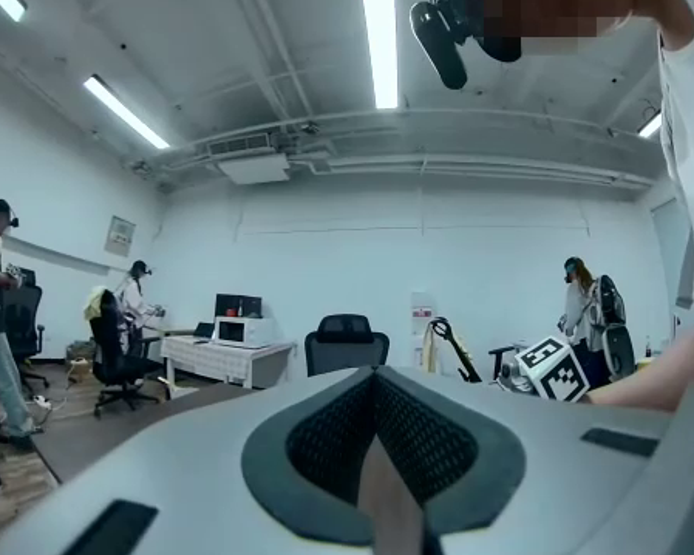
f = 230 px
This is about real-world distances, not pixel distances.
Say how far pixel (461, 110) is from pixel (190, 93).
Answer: around 10.4 ft
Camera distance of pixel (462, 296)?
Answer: around 8.4 ft
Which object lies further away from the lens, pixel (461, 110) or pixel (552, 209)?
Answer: pixel (552, 209)
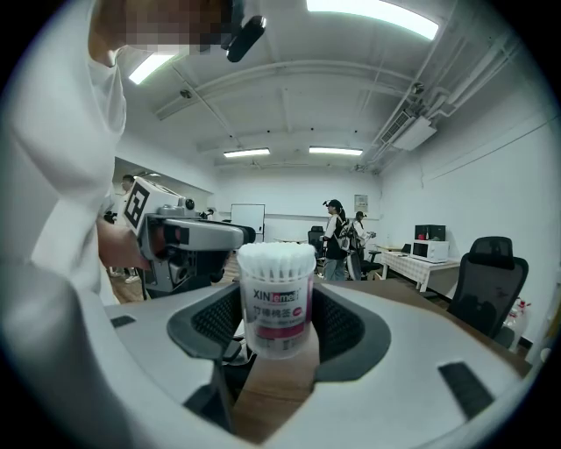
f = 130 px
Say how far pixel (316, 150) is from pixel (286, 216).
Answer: around 7.4 ft
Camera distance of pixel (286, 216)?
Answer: around 14.3 ft
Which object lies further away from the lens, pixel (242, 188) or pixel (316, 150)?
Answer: pixel (242, 188)
